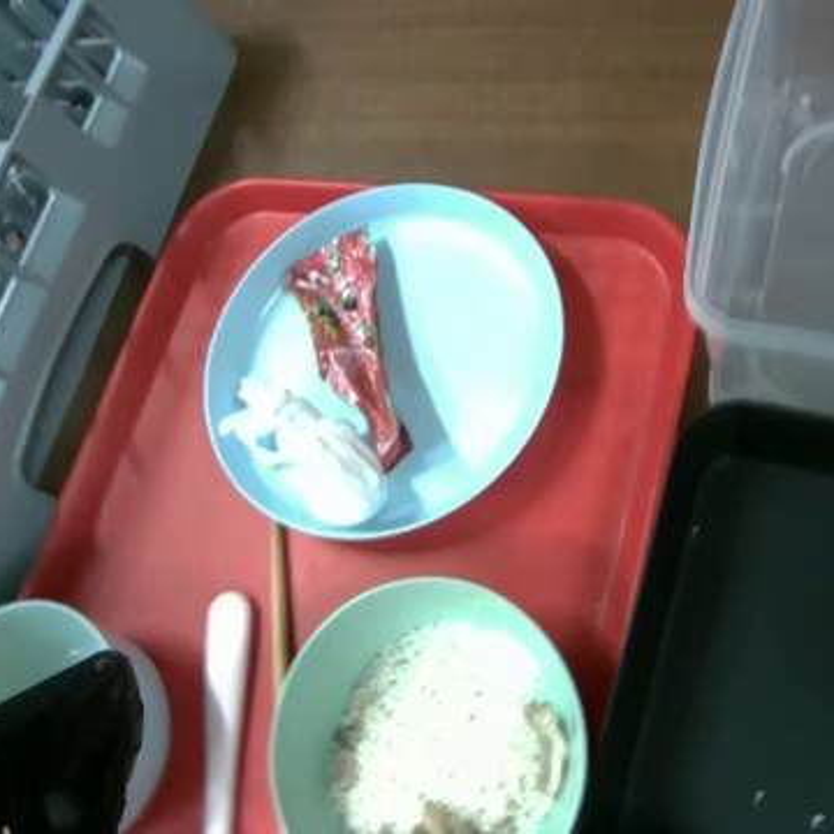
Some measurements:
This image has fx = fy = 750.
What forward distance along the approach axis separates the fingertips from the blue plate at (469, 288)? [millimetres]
~295 mm
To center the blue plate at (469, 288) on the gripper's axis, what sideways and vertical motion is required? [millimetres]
Left: 17 mm, then down: 27 mm
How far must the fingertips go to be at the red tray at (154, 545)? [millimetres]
~336 mm
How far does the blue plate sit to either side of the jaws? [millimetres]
Left: 17 mm
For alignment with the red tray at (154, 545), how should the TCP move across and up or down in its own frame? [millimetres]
Left: 177 mm, then down: 146 mm
